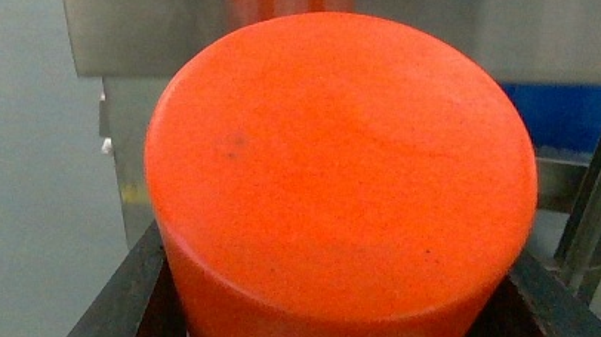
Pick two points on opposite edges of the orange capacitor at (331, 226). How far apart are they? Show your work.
Physical size ≈ 4.1 cm
Edges: (159, 226), (532, 226)
Size in pixels = 532 - 159 = 373 px
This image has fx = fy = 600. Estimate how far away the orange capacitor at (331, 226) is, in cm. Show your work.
Distance from the camera = focal length · physical size / size in pixels = 600 · 4.1 / 373 = 6.6 cm
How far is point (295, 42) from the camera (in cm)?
7.6
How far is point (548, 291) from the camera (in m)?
0.072
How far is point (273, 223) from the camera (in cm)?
6.5
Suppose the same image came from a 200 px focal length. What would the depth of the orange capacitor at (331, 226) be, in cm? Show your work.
Distance from the camera = focal length · physical size / size in pixels = 200 · 4.1 / 373 = 2.2 cm
